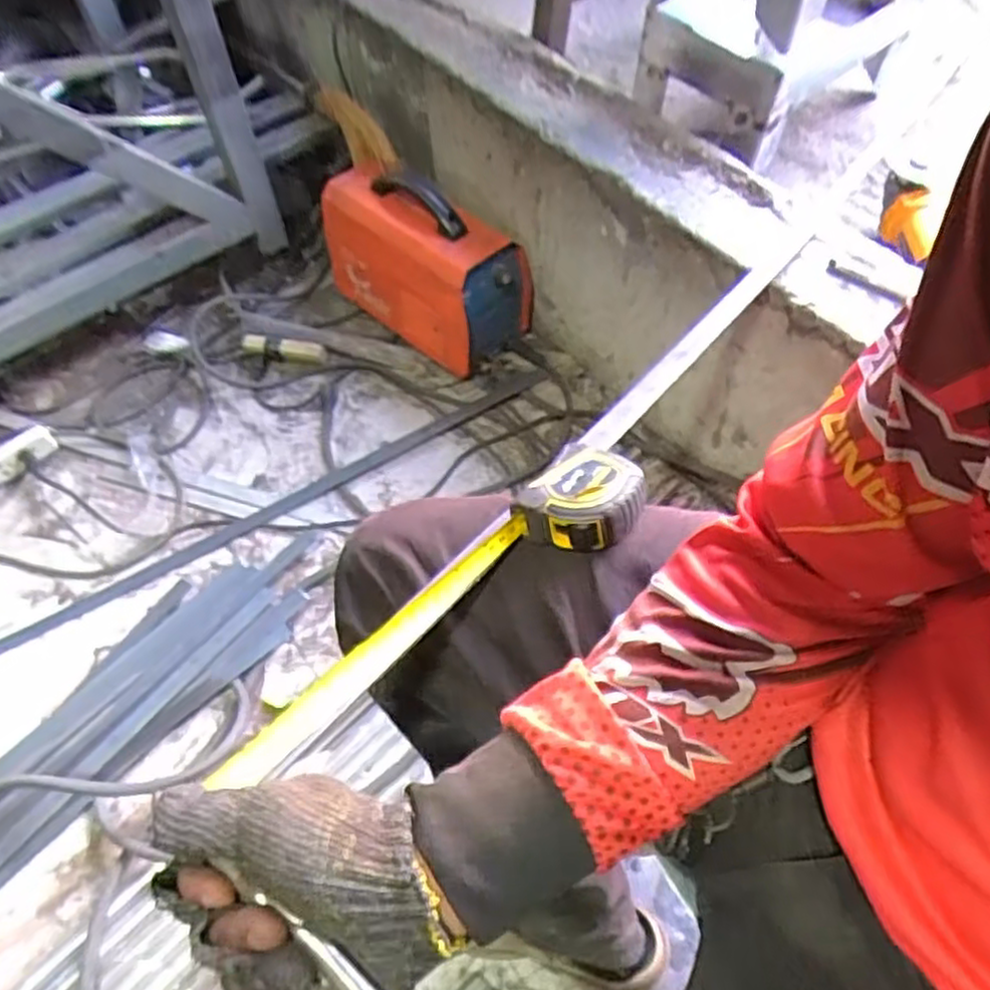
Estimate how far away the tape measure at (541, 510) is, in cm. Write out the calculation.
Opposite edges: (202, 787), (635, 464)
Actual size ≈ 31.2 cm
Size in the image = sqrt((635 - 202)^2 + (787 - 464)^2) = 540 px
Focal length ≈ 740 px
Distance = focal length * actual size / size in the image = 740 * 31.2 / 540 = 42.8 cm
